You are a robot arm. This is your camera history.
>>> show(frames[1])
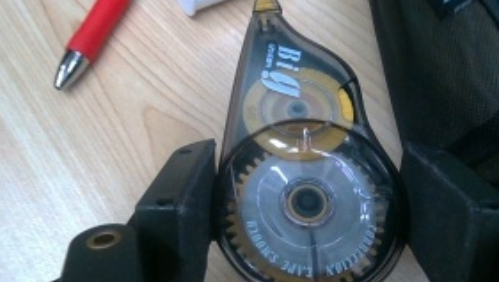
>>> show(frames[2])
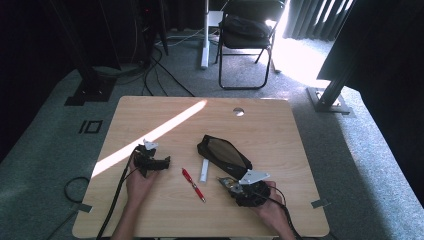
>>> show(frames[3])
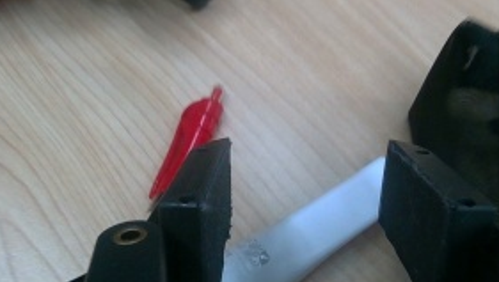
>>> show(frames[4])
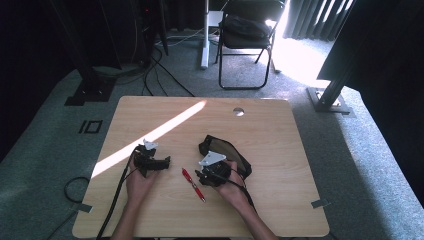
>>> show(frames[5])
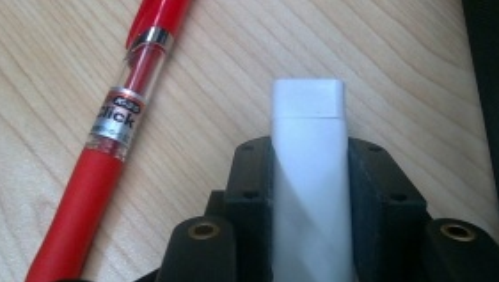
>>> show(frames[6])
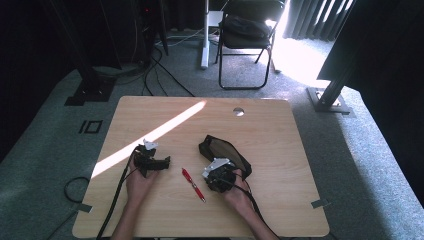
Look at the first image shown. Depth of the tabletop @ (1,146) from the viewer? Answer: around 15.2 cm
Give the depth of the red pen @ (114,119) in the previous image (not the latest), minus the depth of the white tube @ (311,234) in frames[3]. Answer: -2.3 cm
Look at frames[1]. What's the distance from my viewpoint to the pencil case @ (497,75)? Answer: around 9.1 cm
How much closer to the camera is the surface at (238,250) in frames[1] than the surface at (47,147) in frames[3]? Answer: 7.7 cm
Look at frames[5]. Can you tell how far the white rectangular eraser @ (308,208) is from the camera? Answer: around 8.7 cm
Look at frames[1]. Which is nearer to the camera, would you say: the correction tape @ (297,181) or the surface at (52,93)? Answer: the correction tape @ (297,181)
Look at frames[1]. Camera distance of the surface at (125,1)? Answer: around 17.7 cm
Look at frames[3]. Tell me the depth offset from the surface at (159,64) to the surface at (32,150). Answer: around -2.9 cm
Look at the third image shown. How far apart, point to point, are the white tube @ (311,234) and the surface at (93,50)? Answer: around 13.8 cm
